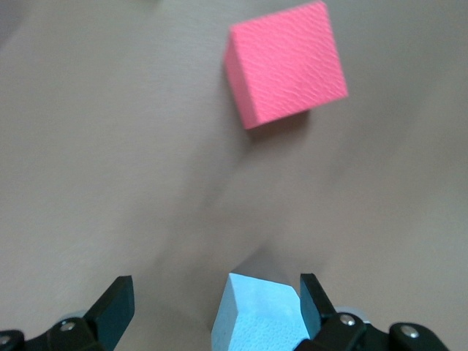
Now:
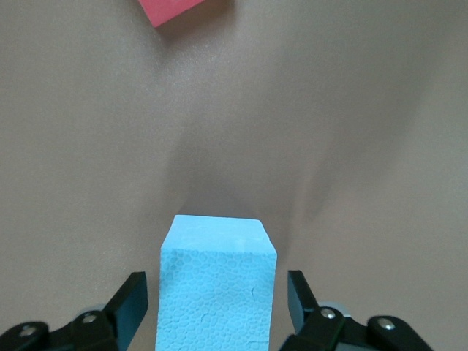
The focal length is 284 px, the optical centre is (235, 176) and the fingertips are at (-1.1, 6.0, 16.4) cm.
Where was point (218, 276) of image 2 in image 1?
[273, 339]
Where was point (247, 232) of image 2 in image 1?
[289, 301]
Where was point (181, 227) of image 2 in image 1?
[241, 290]
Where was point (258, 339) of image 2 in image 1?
out of view
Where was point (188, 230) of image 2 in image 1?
[247, 294]
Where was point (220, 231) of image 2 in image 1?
[269, 298]
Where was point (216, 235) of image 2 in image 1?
[268, 303]
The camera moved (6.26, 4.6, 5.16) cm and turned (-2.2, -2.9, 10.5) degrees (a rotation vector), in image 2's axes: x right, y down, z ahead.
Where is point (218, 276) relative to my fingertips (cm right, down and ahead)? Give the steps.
Match in image 1: (273, 339)
Lens distortion: small
Corrected for the turn = (273, 339) rotated by (2.2, 2.9, -10.5) degrees = (315, 316)
Disparity in x = 315 - 218 = 97 px
Pixels from centre = 315 - 235 = 80 px
Depth = (focal length * move right - pixels from centre * move ahead) / disparity = (284 * 6.26 - 80 * 5.16) / 97 = (1777.84 - 412.8) / 97 = 1365.04 / 97 = 14.1 cm
Right of the camera = (x - centre x) * depth / focal length = (218 - 235) * 14.1 / 284 = -0.8 cm
Down from the camera = (y - centre y) * depth / focal length = (276 - 176) * 14.1 / 284 = 5.0 cm
Offset = (right, down, depth) - fingertips = (-0.8, 5.0, 14.1) - (-1.1, 6.0, 16.4) = (0.3, -1.0, -2.3) cm
Between the fingers? maybe
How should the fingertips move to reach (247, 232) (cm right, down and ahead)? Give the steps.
Match in image 1: (289, 301)
Lens distortion: small
Corrected for the turn = (289, 301) rotated by (2.2, 2.9, -10.5) degrees = (324, 277)
Disparity in x = 324 - 247 = 77 px
Pixels from centre = 324 - 235 = 89 px
Depth = (focal length * move right - pixels from centre * move ahead) / disparity = (284 * 6.26 - 89 * 5.16) / 77 = (1777.84 - 459.24) / 77 = 1318.6 / 77 = 17.1 cm
Right of the camera = (x - centre x) * depth / focal length = (247 - 235) * 17.1 / 284 = 0.7 cm
Down from the camera = (y - centre y) * depth / focal length = (232 - 176) * 17.1 / 284 = 3.4 cm
Offset = (right, down, depth) - fingertips = (0.7, 3.4, 17.1) - (-1.1, 6.0, 16.4) = (1.8, -2.6, 0.7) cm
Between the fingers? no
